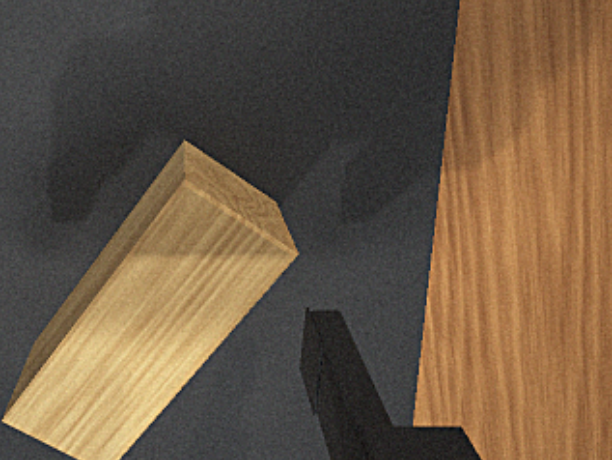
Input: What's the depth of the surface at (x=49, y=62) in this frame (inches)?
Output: roughly 5.1 inches
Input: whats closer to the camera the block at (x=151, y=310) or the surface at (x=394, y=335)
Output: the block at (x=151, y=310)
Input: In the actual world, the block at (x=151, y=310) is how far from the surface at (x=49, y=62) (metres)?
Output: roughly 0.080 metres
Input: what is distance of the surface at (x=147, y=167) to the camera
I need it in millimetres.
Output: roughly 153 millimetres
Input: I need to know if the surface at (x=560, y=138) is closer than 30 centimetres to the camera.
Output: yes
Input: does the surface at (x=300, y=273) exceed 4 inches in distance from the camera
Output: yes
